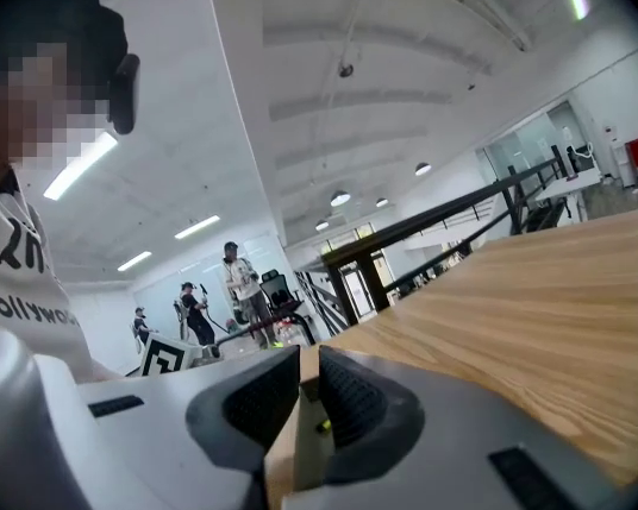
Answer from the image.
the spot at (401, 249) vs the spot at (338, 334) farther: the spot at (401, 249)
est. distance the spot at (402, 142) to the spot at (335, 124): 3.1 meters
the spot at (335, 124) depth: 3.6 meters
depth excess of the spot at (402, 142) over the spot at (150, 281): 1.0 meters
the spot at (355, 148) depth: 4.8 meters
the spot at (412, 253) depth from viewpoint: 8.4 meters
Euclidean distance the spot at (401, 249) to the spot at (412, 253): 0.6 meters
